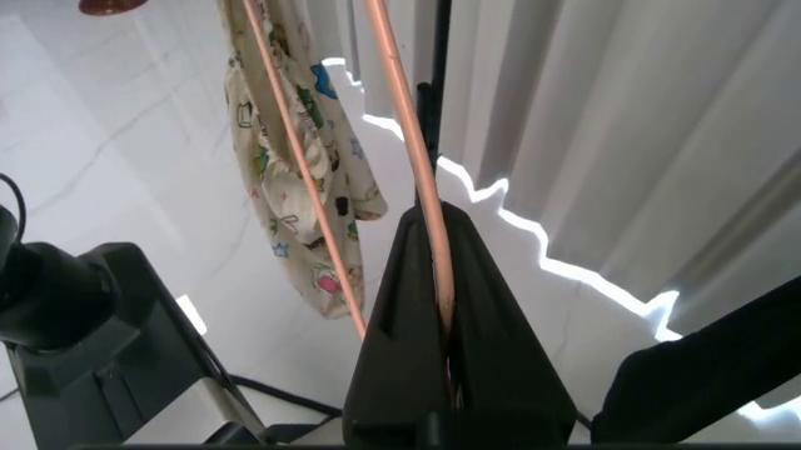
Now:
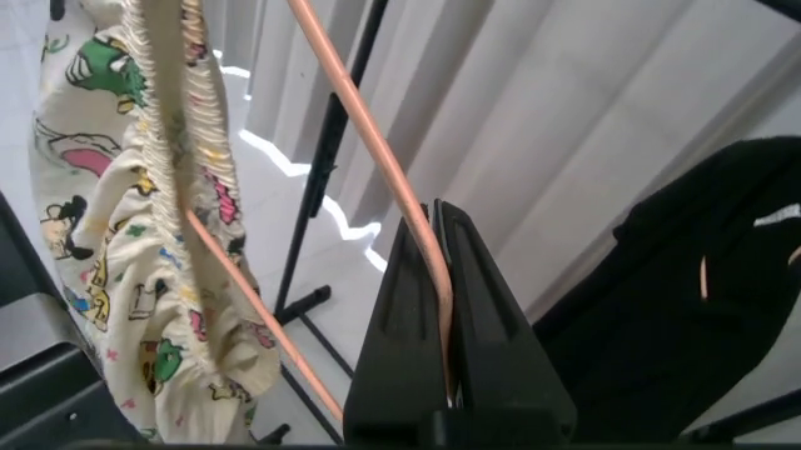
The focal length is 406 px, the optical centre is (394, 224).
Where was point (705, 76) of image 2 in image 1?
out of view
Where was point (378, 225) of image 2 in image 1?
[505, 182]
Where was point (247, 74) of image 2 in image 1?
[342, 61]
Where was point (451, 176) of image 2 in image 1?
[579, 120]
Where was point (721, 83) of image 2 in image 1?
out of view
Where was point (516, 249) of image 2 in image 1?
[676, 190]
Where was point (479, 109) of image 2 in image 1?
[602, 34]
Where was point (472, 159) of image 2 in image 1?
[602, 95]
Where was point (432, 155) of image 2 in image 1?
[552, 100]
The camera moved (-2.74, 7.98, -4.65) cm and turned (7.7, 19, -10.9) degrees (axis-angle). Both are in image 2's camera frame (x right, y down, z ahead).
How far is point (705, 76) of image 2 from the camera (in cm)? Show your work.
Same point in image 1: out of view, so can't triangulate
Estimated depth ≈ 70.9 cm
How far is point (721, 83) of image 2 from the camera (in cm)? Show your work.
Same point in image 1: out of view, so can't triangulate
Estimated depth ≈ 69.7 cm
